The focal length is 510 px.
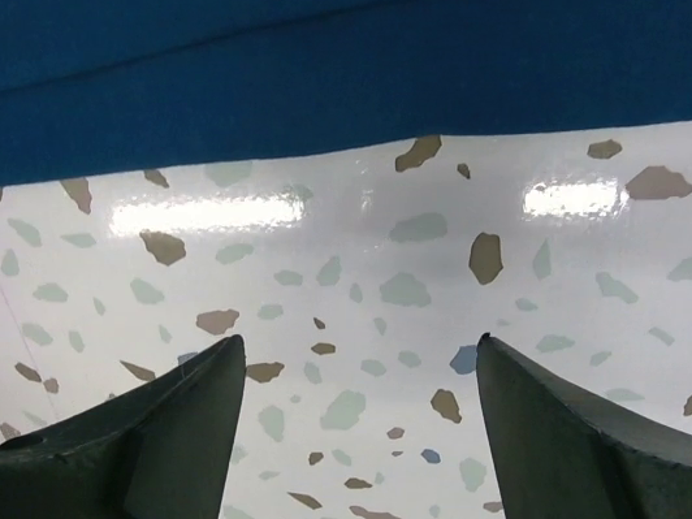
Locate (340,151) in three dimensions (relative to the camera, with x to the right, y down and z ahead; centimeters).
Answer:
(-0.2, -3.8, 18.2)

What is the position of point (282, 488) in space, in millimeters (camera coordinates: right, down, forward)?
(-32, 118, 257)

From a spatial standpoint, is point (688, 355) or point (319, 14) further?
point (688, 355)

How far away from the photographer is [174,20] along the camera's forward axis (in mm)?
168

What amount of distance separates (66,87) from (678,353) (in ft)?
0.81

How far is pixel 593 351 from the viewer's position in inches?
7.71

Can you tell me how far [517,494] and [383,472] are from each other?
145 millimetres

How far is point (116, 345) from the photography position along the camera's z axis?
23.7cm

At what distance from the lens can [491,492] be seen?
0.23m

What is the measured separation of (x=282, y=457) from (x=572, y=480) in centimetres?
19.3

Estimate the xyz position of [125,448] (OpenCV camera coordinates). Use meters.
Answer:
(-0.033, 0.028, 0.075)

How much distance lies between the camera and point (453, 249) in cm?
18.9

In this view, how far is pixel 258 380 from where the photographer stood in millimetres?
231

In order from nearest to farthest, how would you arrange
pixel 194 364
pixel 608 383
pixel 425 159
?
pixel 194 364, pixel 425 159, pixel 608 383

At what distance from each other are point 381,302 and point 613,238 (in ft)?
0.29

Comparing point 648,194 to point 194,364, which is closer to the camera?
point 194,364

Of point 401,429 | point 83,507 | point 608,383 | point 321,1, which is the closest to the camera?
point 83,507

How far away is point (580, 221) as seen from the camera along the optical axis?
0.18m

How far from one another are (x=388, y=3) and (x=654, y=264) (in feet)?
0.42

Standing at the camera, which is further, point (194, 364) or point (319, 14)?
point (319, 14)

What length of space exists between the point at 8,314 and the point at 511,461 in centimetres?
23.4

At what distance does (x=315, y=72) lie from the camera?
0.551ft

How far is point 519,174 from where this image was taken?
0.573ft
